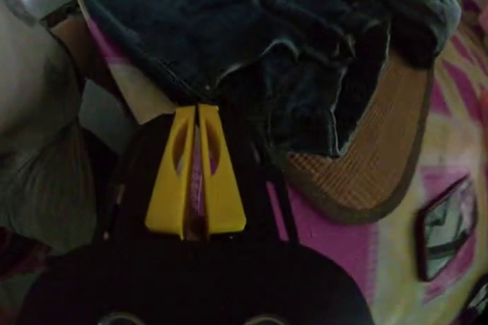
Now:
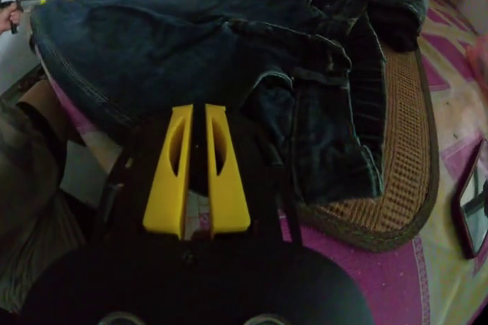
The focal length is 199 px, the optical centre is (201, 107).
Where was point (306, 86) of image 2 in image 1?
[308, 60]
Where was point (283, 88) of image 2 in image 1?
[288, 58]
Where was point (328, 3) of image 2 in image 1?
[357, 1]
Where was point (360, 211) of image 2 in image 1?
[327, 179]
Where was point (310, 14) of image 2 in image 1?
[336, 6]
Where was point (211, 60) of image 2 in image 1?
[235, 23]
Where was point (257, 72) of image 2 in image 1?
[271, 38]
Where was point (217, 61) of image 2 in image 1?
[240, 25]
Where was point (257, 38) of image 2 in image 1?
[280, 14]
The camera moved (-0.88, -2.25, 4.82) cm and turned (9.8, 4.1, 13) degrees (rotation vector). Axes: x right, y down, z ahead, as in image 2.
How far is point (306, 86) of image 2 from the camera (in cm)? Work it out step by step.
In image 1: (308, 60)
Lens distortion: too large to triangulate
Depth by eye: about 21.9 cm
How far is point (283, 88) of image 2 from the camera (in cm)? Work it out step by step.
In image 1: (288, 58)
Lens distortion: too large to triangulate
Depth by eye: about 22.7 cm
